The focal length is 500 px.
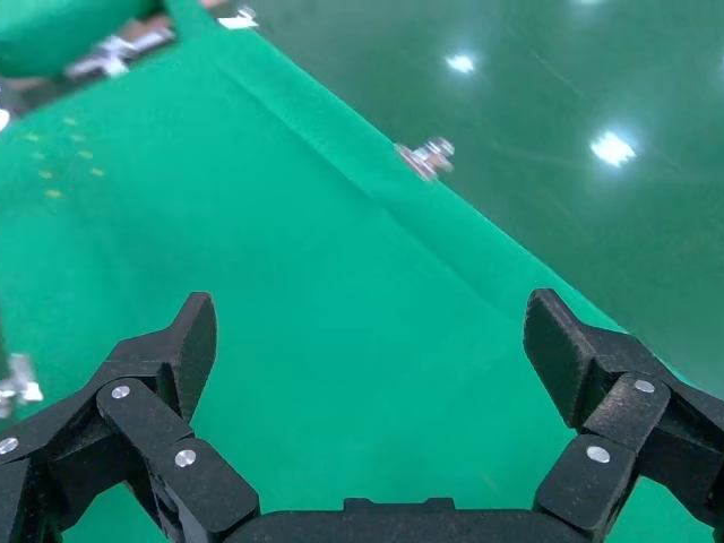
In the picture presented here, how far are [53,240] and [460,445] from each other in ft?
2.06

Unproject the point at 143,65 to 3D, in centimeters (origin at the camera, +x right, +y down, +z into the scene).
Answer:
(-42.3, -39.9, 93.3)

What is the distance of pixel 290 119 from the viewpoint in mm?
755

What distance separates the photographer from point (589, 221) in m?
0.57

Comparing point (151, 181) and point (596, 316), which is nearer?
point (596, 316)

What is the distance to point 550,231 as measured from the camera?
0.57 meters

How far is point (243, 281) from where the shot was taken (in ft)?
1.98

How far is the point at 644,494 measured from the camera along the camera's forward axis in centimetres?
41.0

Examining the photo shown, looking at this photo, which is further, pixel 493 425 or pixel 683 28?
pixel 683 28

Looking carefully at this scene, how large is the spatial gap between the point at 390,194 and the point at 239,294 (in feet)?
0.75

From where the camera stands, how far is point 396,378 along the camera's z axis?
0.50m

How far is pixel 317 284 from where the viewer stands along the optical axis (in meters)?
0.58

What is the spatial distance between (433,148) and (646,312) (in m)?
0.33

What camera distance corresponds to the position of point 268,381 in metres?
0.53

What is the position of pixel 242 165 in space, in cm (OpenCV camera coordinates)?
(-17.6, -15.5, 72.0)

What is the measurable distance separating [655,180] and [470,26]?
1.340 feet

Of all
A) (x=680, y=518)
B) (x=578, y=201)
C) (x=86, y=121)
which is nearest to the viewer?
(x=680, y=518)

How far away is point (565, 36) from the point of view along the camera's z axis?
75.6cm

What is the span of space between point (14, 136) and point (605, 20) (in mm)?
1023

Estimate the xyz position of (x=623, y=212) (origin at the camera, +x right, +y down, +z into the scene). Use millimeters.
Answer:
(295, -67, 569)

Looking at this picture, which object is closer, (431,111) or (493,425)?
(493,425)

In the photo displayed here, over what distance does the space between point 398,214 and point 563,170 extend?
209 millimetres

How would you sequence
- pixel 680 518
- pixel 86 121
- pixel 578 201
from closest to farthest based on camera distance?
pixel 680 518 < pixel 578 201 < pixel 86 121
